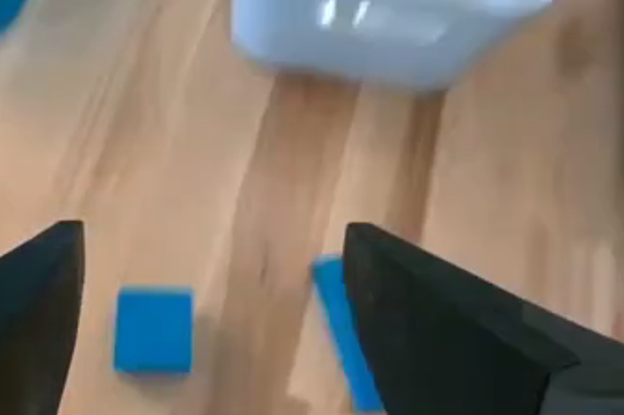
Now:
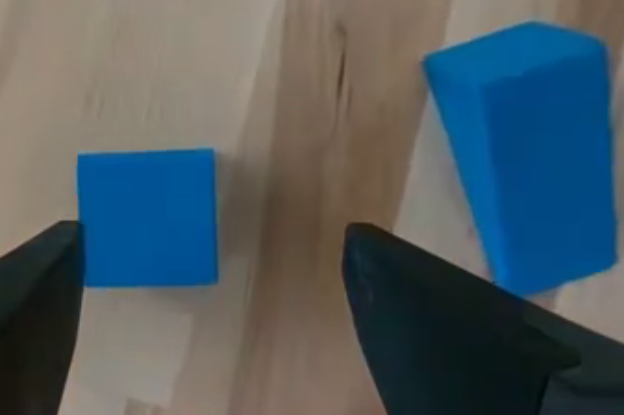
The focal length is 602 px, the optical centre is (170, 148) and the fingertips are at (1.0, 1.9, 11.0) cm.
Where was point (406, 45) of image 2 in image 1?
[300, 258]
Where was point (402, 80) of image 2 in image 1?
[298, 277]
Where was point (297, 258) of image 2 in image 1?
[236, 380]
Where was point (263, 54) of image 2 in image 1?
[220, 252]
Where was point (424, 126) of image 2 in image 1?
[311, 305]
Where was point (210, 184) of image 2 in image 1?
[188, 312]
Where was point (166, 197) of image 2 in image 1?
[166, 316]
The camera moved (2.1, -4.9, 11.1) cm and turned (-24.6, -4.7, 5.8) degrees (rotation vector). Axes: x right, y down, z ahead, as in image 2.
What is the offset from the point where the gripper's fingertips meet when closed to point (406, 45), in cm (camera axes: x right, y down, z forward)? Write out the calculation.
In image 1: (300, 258)
Lens distortion: small
With the camera's turn undone = (300, 258) rotated by (24.6, 4.7, -5.8) degrees = (354, -22)
Parallax in y = -22 - 45 = -67 px
Pixels from centre = -22 - 148 = -170 px
Depth = (focal length * move down - pixels from centre * move ahead) / parallax = (602 * (-4.9) - (-170) * 11.1) / (-67) = (-2949.8 - (-1887)) / (-67) = -1062.8 / (-67) = 15.9 cm
Right of the camera = (x - centre x) * depth / focal length = (406 - 170) * 15.9 / 602 = 6.2 cm
Down from the camera = (y - centre y) * depth / focal length = (45 - 148) * 15.9 / 602 = -2.7 cm
Offset = (right, down, depth) - fingertips = (6.2, -2.7, 15.9) - (1.0, 1.9, 11.0) = (5.2, -4.6, 4.9) cm
Would the fingertips close on that exact spot? no
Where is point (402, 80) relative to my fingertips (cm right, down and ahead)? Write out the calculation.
In image 1: (298, 277)
Lens distortion: small
With the camera's turn undone = (298, 277) rotated by (24.6, 4.7, -5.8) degrees = (352, -2)
Parallax in y = -2 - 80 = -82 px
Pixels from centre = -2 - 148 = -150 px
Depth = (focal length * move down - pixels from centre * move ahead) / parallax = (602 * (-4.9) - (-150) * 11.1) / (-82) = (-2949.8 - (-1665)) / (-82) = -1284.8 / (-82) = 15.7 cm
Right of the camera = (x - centre x) * depth / focal length = (402 - 170) * 15.7 / 602 = 6.1 cm
Down from the camera = (y - centre y) * depth / focal length = (80 - 148) * 15.7 / 602 = -1.8 cm
Offset = (right, down, depth) - fingertips = (6.1, -1.8, 15.7) - (1.0, 1.9, 11.0) = (5.1, -3.7, 4.7) cm
Would the fingertips close on that exact spot? no
